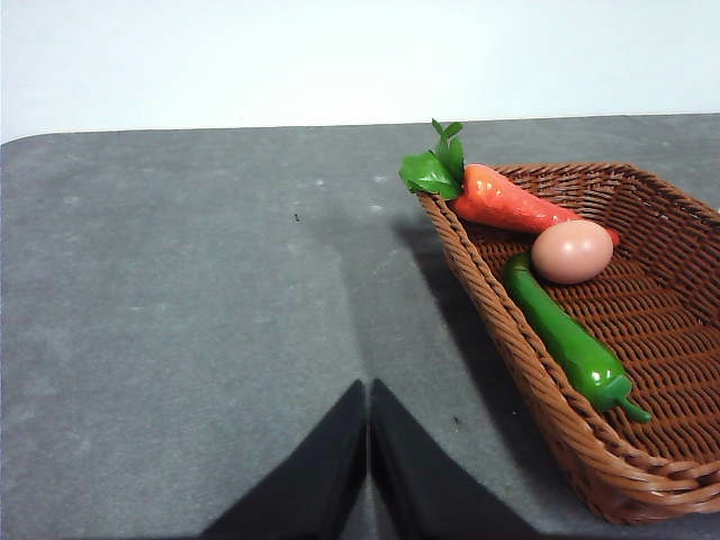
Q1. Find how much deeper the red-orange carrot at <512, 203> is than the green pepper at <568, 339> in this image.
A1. 9.9 centimeters

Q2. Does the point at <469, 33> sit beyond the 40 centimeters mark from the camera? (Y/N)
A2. Y

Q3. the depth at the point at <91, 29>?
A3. 61.3 centimeters

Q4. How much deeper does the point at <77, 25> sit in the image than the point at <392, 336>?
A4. 27.3 centimeters

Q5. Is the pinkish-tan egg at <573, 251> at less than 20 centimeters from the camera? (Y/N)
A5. N

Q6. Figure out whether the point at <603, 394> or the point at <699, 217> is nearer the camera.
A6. the point at <603, 394>

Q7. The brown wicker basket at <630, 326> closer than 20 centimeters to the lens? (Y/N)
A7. N

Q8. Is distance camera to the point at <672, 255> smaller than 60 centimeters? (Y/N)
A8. Y

